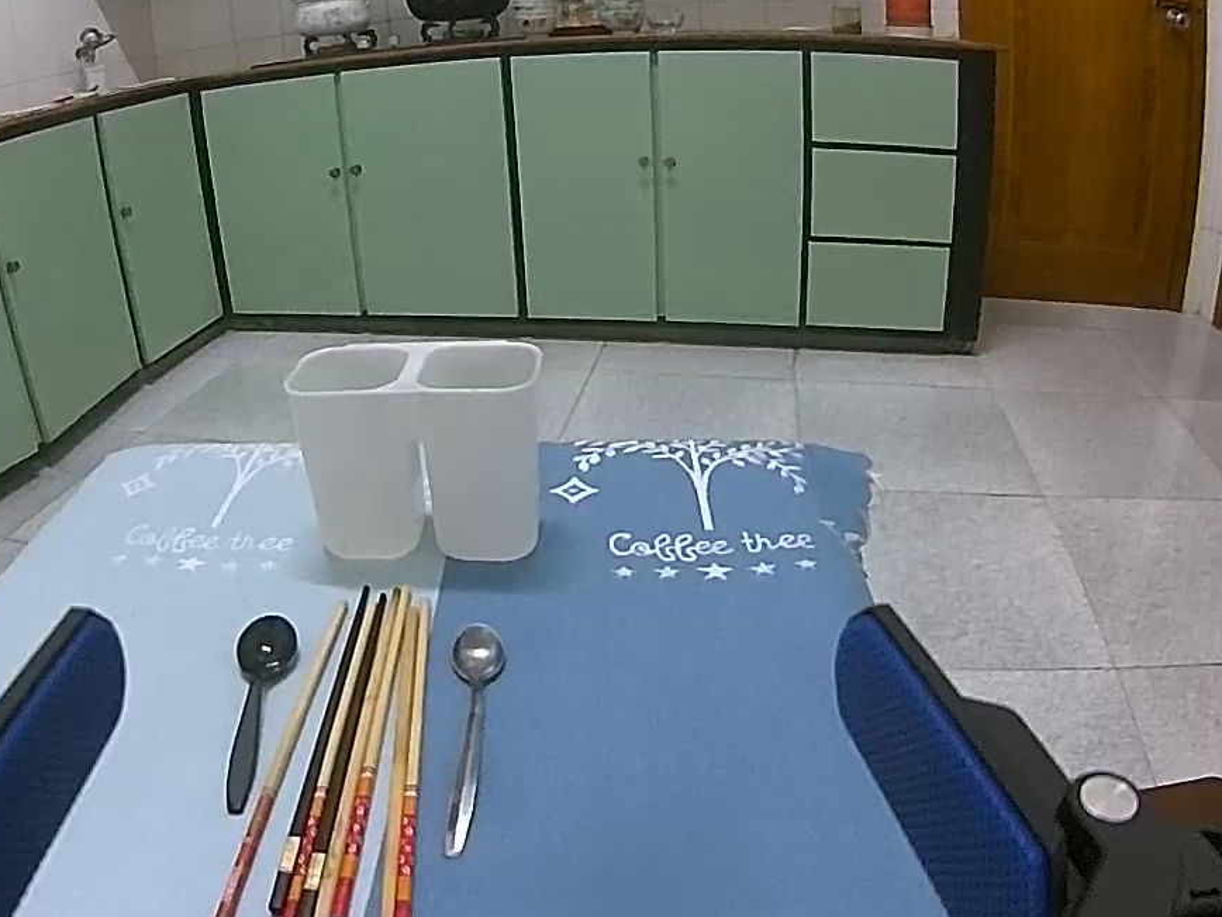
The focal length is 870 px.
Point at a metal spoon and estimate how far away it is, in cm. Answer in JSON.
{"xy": [475, 654], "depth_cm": 45.2}
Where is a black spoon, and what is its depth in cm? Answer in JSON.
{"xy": [271, 641], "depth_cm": 46.4}
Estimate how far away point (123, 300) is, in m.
2.091
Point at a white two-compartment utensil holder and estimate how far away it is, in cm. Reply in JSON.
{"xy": [459, 400], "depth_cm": 49.0}
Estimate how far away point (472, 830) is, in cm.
34.6
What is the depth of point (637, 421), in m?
1.822
